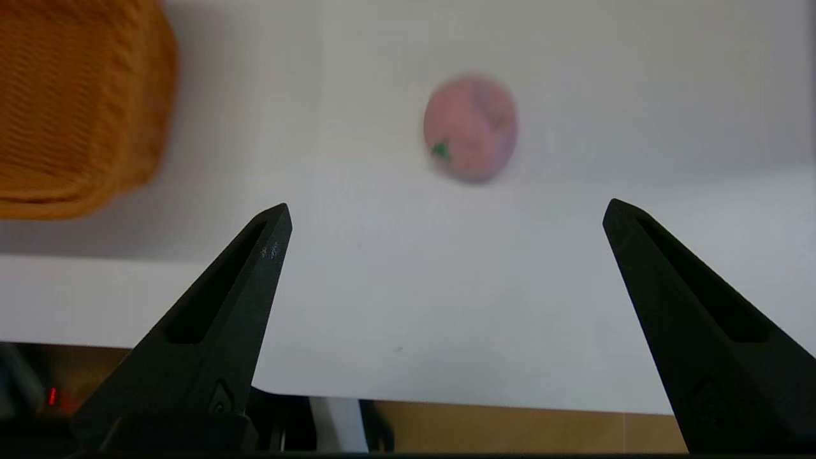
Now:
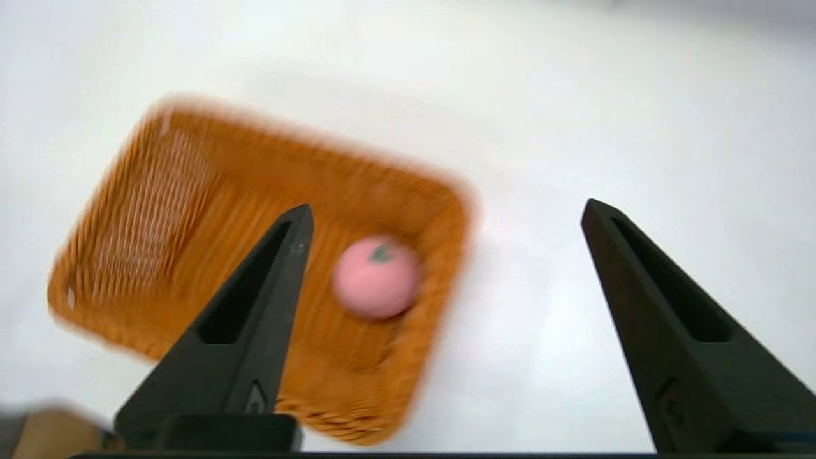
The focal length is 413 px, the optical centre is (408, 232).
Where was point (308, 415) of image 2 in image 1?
[9, 186]
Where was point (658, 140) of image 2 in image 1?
out of view
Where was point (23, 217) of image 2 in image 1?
out of view
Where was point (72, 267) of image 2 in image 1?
out of view
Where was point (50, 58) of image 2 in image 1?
out of view
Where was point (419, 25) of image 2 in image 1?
out of view
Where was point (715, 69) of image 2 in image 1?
out of view
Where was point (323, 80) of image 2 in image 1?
out of view
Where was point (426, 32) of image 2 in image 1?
out of view
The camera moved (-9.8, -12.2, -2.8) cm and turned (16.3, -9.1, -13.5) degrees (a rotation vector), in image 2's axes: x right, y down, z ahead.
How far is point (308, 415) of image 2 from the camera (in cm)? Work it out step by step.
In image 1: (9, 186)
Lens distortion: small
With the camera's turn undone = (9, 186) rotated by (-16.3, 9.1, 13.5) degrees = (130, 229)
Shift in y = 229 - 415 = -186 px
Pixels from centre = 229 - 232 = -3 px
Depth = (focal length × move down - pixels from centre × move ahead) / shift = (413 × (-12.2) - (-3) × (-2.8)) / (-186) = (-5038.6 - 8.4) / (-186) = -5047 / (-186) = 27.1 cm
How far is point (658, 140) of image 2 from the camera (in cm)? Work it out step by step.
In image 1: out of view, so can't triangulate
Depth by eye ≈ 40.4 cm
